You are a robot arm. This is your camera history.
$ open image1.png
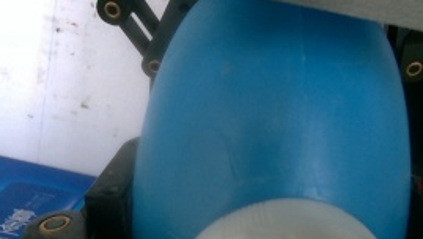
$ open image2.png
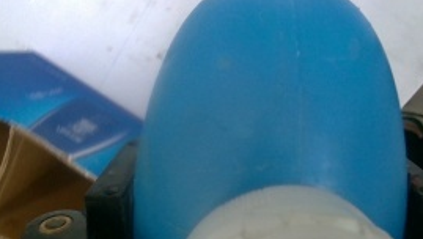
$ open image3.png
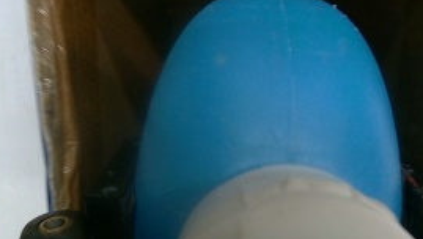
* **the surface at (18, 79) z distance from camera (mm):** 248
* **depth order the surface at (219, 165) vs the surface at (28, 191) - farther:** surface at (28, 191)
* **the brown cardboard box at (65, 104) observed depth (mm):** 82
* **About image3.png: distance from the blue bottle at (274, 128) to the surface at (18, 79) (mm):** 236
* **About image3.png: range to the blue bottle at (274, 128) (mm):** 70
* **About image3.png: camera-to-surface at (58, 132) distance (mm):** 82
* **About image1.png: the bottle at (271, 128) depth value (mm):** 66
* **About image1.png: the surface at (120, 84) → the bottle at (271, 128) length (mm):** 303
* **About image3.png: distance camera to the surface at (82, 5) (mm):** 92
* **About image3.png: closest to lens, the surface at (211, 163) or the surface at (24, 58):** surface at (211, 163)
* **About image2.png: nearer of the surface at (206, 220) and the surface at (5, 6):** surface at (206, 220)
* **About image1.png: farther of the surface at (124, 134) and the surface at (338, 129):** surface at (124, 134)
